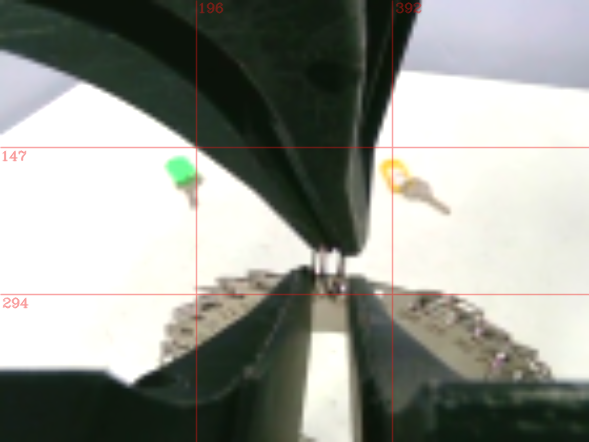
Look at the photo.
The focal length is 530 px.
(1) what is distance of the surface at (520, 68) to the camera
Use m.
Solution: 0.613
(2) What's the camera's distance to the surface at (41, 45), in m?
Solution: 0.068
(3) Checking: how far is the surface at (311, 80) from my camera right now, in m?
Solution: 0.079
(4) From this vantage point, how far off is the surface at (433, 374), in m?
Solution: 0.076
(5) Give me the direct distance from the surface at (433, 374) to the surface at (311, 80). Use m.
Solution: 0.048
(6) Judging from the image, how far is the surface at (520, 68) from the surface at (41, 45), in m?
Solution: 0.646
